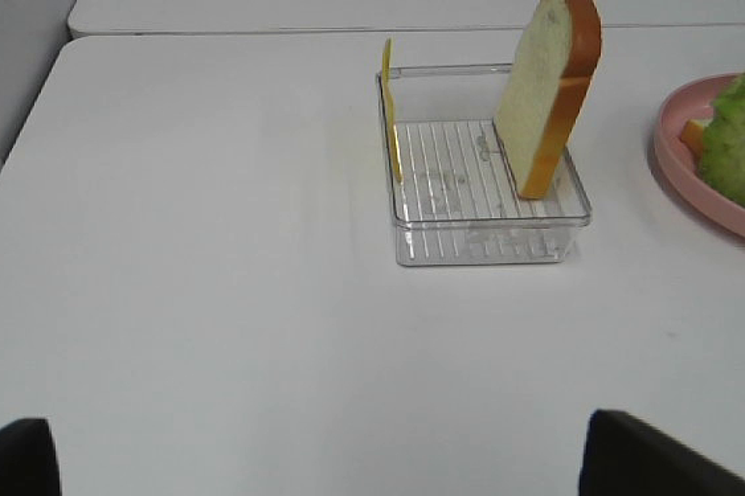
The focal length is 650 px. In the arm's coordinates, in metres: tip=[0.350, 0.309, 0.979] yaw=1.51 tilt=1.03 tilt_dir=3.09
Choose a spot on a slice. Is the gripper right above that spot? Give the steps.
Slice: pixel (557, 52)
Going straight down, the gripper lands: below the image
Gap right in the image: about 0.164 m
Gap up in the image: about 0.354 m
Image right, in the arm's axes = (cos(yaw), sin(yaw)) = (cos(1.51), sin(1.51)) = (0.061, 0.998)
Image up, in the arm's axes = (-sin(yaw), cos(yaw)) = (-0.998, 0.061)
Move = gap right * image right + gap up * image up = 0.164 * (0.061, 0.998) + 0.354 * (-0.998, 0.061) = (-0.343, 0.185) m
Goal = tip + move = (0.350, 0.309) + (-0.343, 0.185) = (0.007, 0.494) m
Distance to move = sqrt((-0.343)^2 + 0.185^2) = 0.390 m
Lined up (within 0.02 m)? 0.390 >= 0.02, so no
